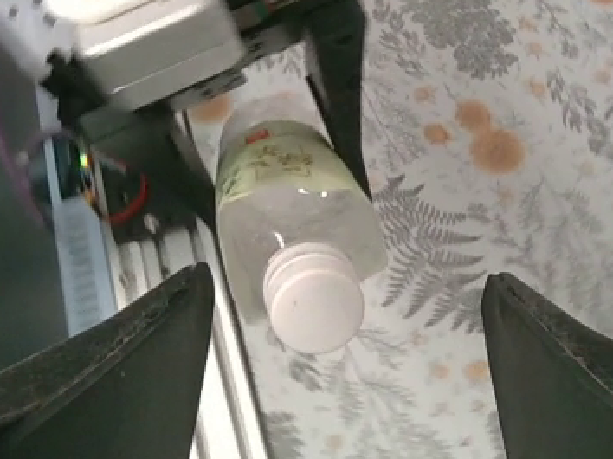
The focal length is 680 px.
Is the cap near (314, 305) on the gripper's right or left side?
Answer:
left
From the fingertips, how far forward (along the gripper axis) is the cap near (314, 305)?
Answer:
2.6 cm
